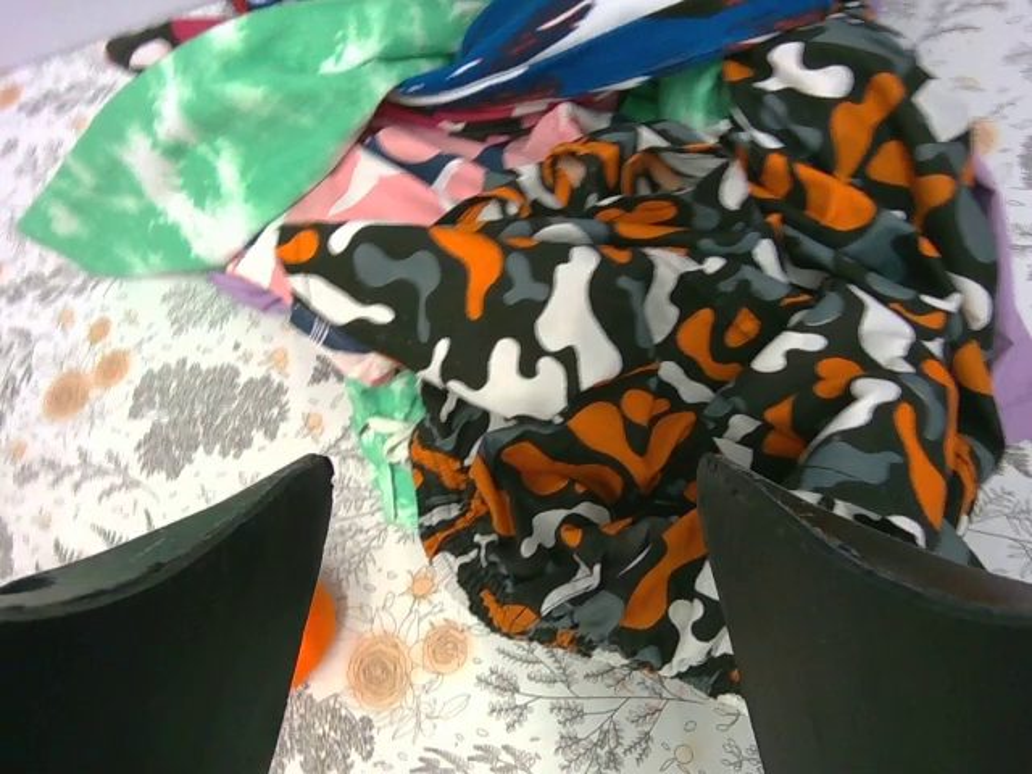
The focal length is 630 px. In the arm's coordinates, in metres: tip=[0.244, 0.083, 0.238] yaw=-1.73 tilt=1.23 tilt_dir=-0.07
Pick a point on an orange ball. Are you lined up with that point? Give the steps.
Orange ball: at (320, 628)
Spot straight below the gripper: (588, 538)
Error right in the picture ≈ -0.166 m
Error up in the picture ≈ -0.035 m
Picture right, in the arm's axes = (cos(yaw), sin(yaw)) = (cos(-1.73), sin(-1.73)) = (-0.159, -0.987)
Picture up, in the arm's axes = (-sin(yaw), cos(yaw)) = (0.987, -0.159)
Move = error right * picture right + error up * picture up = -0.166 * (-0.159, -0.987) + (-0.035) * (0.987, -0.159) = (-0.008, 0.169) m
Target = tip + move = (0.244, 0.083) + (-0.008, 0.169) = (0.236, 0.252) m
Length of the move = sqrt((-0.008)^2 + 0.169^2) = 0.169 m
Lined up (within 0.02 m)? 0.169 >= 0.02, so no
